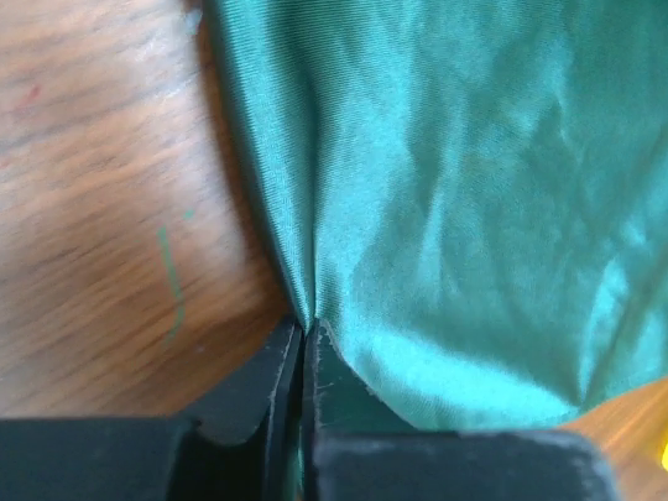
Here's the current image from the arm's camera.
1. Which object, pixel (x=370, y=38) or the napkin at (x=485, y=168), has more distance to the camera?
The napkin at (x=485, y=168).
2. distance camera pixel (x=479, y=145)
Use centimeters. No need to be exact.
17 cm.
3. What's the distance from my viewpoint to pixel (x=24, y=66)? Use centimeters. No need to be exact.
11 cm.
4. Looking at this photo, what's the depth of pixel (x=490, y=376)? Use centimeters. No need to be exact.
20 cm.
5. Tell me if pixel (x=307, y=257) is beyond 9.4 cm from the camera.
Yes.
